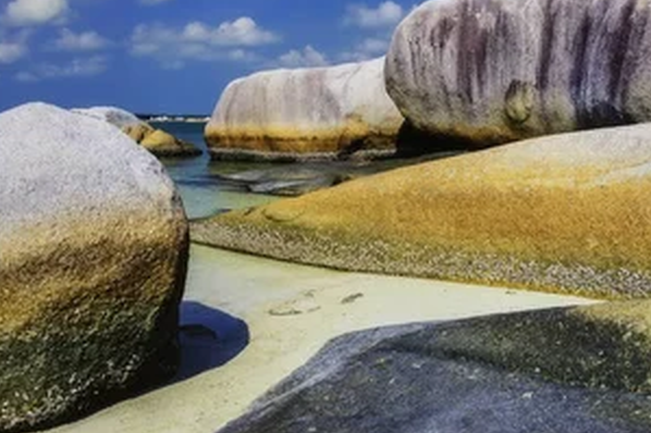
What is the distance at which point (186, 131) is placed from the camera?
70.0 m

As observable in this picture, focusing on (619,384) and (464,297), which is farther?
(464,297)

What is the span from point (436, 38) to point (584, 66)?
2510mm

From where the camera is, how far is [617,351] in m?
1.98

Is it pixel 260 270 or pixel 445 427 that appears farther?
pixel 260 270

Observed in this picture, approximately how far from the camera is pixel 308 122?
18.4 metres

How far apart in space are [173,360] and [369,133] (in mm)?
13762

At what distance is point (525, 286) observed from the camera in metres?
4.30

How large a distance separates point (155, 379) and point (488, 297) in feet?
6.14

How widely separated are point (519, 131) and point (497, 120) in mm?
387

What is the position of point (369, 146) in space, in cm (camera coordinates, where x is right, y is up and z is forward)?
(101, 152, 1700)

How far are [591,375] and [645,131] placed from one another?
303cm

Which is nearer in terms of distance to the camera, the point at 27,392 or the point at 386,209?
the point at 27,392

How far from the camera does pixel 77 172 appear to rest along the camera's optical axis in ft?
10.1

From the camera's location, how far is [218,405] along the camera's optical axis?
3024mm

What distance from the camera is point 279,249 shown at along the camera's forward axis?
5.80m

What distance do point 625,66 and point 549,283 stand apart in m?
5.95

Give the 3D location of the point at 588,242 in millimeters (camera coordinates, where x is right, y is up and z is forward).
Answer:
(1504, -143, 4169)

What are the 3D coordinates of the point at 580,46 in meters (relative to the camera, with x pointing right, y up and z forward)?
(3.28, 2.18, 9.63)

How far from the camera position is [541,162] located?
184 inches

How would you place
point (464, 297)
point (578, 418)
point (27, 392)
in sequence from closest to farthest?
1. point (578, 418)
2. point (27, 392)
3. point (464, 297)

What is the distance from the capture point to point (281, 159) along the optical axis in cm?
1924

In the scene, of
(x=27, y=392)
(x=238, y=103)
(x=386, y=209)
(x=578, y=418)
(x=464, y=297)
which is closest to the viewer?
(x=578, y=418)
